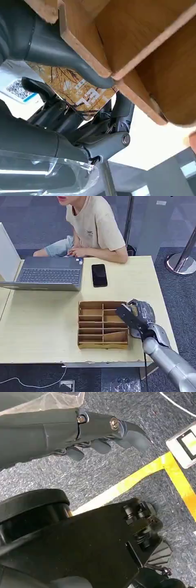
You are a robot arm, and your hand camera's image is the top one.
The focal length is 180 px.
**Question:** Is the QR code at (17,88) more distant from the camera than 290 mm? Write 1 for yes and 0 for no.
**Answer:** 0

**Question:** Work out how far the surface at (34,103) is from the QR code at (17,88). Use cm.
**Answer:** My estimate is 3.0 cm.

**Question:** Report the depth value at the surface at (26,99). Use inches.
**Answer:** Estimated at 7.9 in.

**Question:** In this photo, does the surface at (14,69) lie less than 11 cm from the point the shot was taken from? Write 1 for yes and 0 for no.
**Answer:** 0

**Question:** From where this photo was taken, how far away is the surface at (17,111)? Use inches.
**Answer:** Somewhere near 8.3 in.

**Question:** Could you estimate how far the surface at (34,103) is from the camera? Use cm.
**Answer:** It's about 20.9 cm away.

